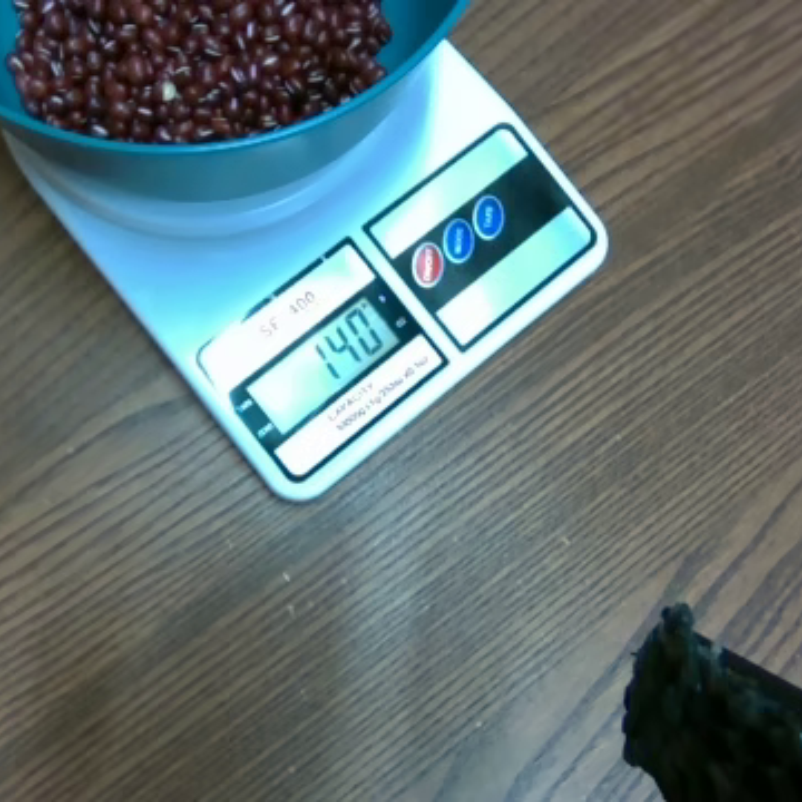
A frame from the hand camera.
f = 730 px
Which direction and how far sideways to align the fingertips with the scale at pixel (468, 290)?
Options: 2.3in right | 2.3in left
2.3in right
Along the tool's up/down axis, how far is the bowl at pixel (168, 161) from the gripper's pointing line?
Options: 1.9in down | 1.9in up
1.9in up
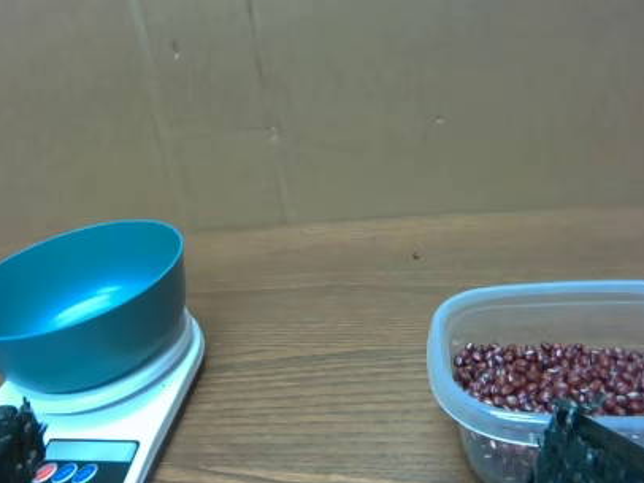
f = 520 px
Which direction and how far sideways to align the fingertips with the red-brown beans at pixel (587, 378)?
Options: 6.3in left | 6.3in right
6.3in right
Along the tool's up/down axis, how far is the white scale at pixel (86, 471) from the gripper's pointing line?
Options: 7.3in up | 7.3in down
7.3in down
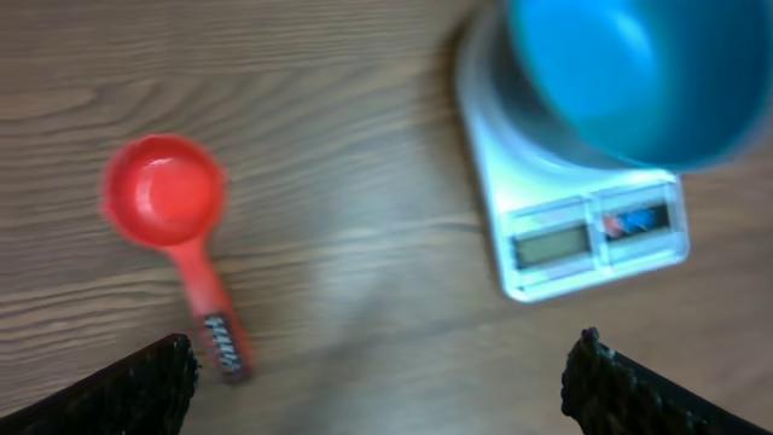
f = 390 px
Which direction and how far sideways to align the fingertips with the red scoop at pixel (166, 198)?
Options: 5.4in right | 5.4in left
5.4in left
